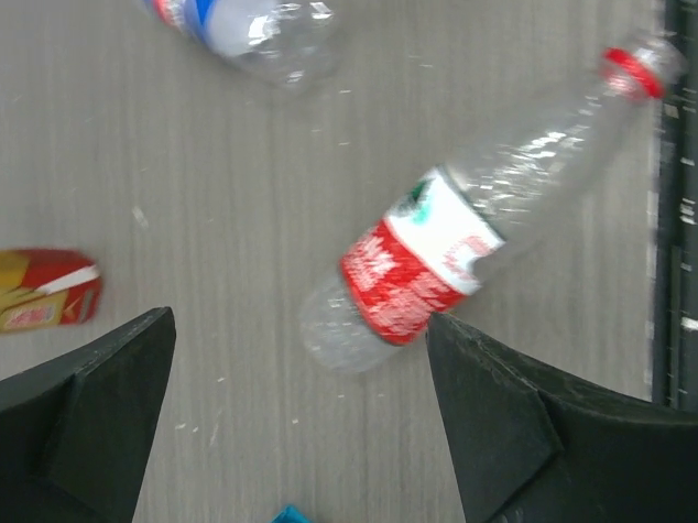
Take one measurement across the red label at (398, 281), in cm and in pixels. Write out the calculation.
Actual span: about 4.3 cm
Opposite edges: (365, 318), (419, 260)
Span in pixels = sqrt((419 - 365)^2 + (318 - 260)^2) = 79 px
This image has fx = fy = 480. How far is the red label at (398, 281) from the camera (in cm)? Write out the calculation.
Depth = focal length * actual span / span in pixels = 480 * 4.3 / 79 = 26.1 cm
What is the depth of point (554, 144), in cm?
22.1
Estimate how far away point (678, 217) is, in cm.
23.7
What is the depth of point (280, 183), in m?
0.35
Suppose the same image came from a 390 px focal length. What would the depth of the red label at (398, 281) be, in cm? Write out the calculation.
Depth = focal length * actual span / span in pixels = 390 * 4.3 / 79 = 21.2 cm
